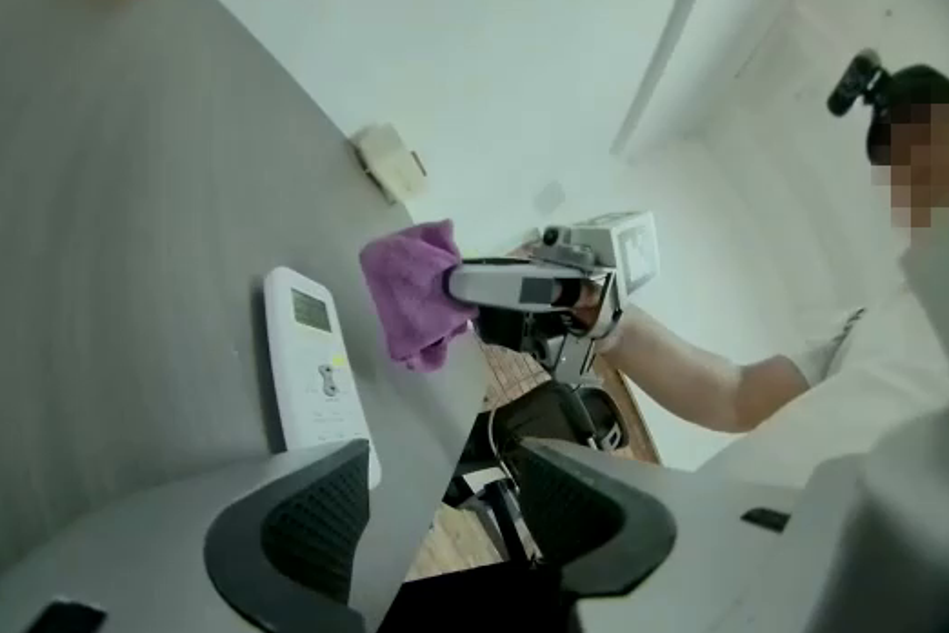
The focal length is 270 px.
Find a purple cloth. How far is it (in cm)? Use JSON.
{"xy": [404, 268], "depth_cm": 18.2}
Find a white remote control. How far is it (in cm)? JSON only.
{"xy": [319, 402], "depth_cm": 12.2}
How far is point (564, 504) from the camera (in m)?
0.062
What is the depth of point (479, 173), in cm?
118.1
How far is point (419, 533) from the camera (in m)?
0.154
